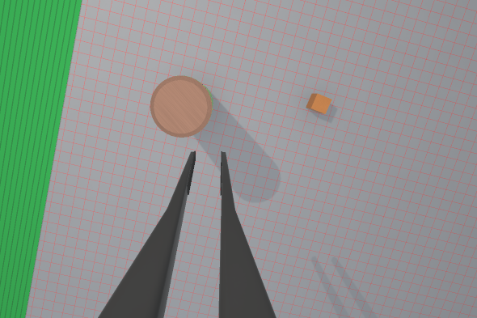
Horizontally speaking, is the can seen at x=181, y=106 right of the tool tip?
no
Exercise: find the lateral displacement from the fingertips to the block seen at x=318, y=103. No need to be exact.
right 13 centimeters
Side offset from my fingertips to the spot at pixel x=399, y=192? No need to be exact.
right 26 centimeters
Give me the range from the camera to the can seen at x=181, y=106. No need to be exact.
23 centimeters
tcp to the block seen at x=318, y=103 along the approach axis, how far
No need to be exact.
18 centimeters
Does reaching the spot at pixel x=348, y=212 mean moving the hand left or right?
right
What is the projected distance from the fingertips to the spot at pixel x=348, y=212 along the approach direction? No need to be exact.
15 centimeters
